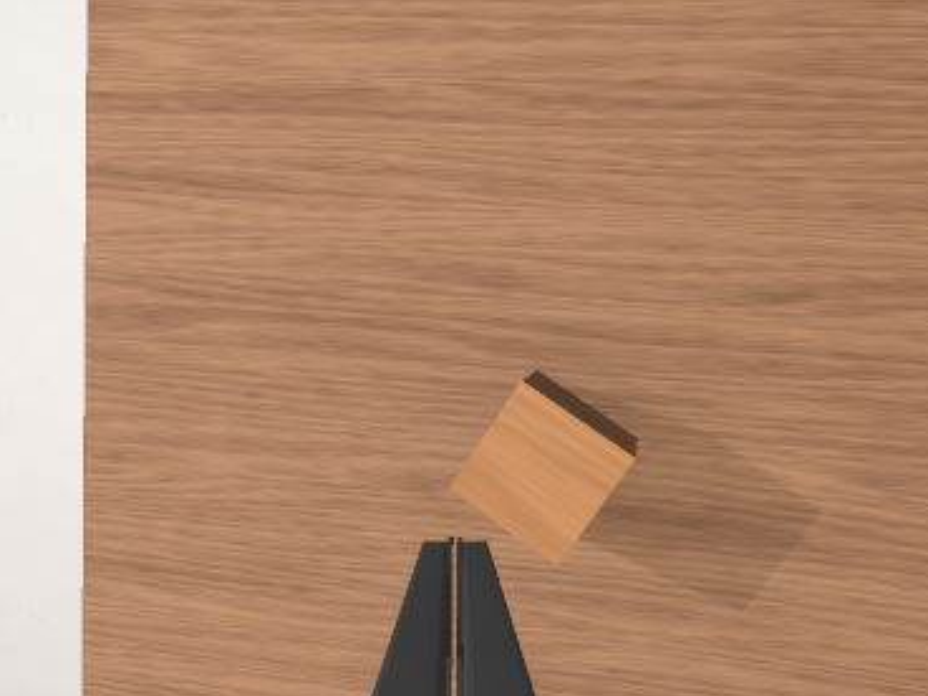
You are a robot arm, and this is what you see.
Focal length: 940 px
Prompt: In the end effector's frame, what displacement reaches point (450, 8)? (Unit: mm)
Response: left 3 / up 108 / forward 169

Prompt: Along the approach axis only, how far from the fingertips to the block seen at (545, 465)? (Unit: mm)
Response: 105

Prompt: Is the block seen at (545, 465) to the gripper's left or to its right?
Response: right

